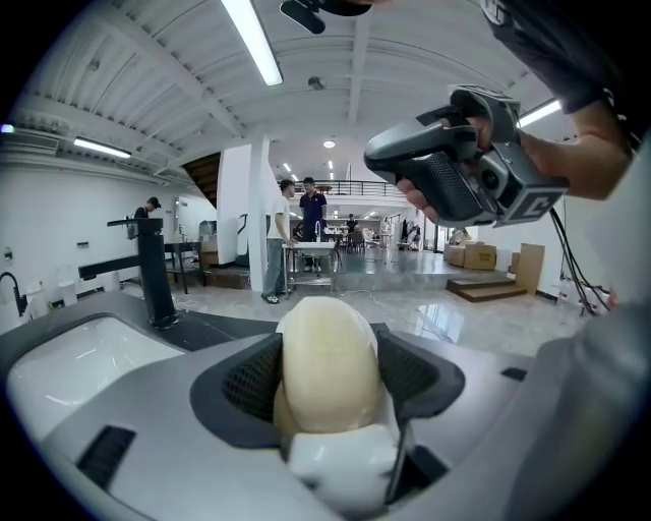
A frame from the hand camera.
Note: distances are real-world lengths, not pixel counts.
Distance (pixel (x=318, y=292), pixel (x=425, y=323))	1.52 metres.
distance from camera to pixel (x=317, y=288)	2.56 metres.
farther object (pixel (x=224, y=199) | pixel (x=425, y=323))	Pixel (x=224, y=199).
pixel (x=318, y=292) depth estimate	2.35 metres.
pixel (x=223, y=168) camera depth	2.35 metres.
depth order pixel (x=240, y=149) vs pixel (x=236, y=300) - farther	Pixel (x=240, y=149).
